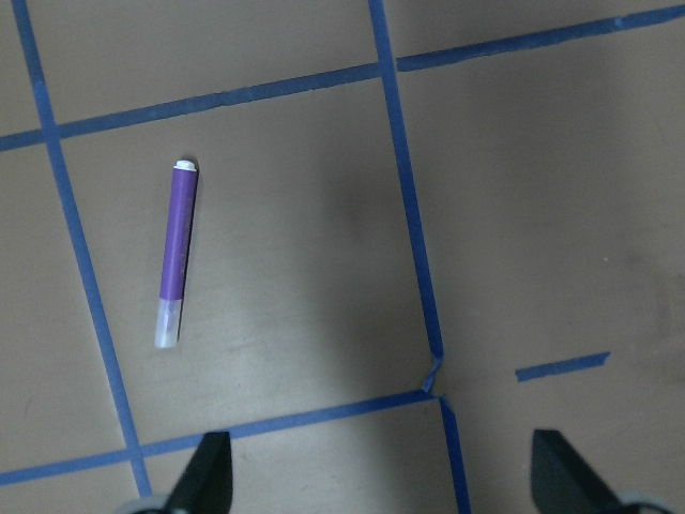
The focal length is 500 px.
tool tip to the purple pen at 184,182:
24.8 cm.
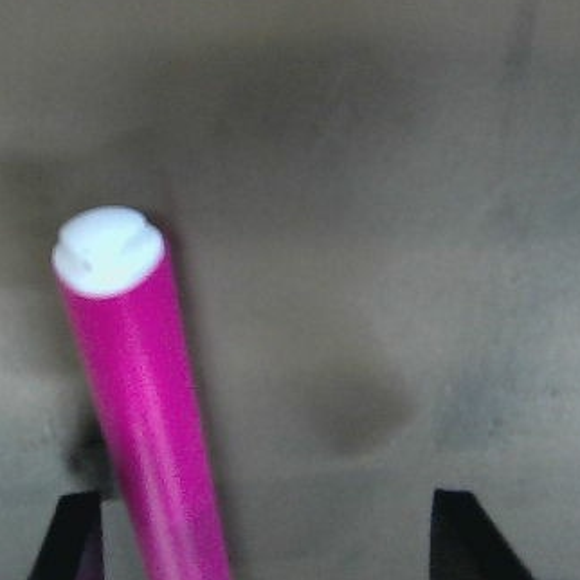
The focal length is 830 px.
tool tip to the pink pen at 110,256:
7.9 cm.
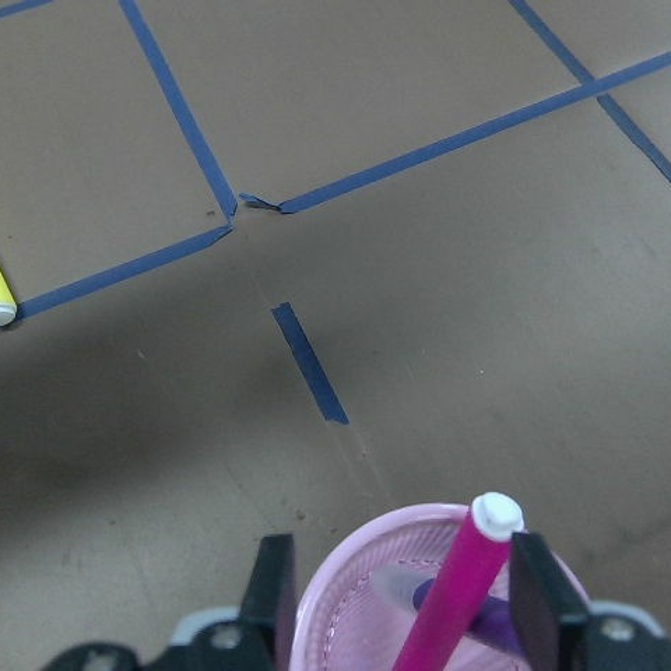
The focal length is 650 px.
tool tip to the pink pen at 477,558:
2.7 cm.
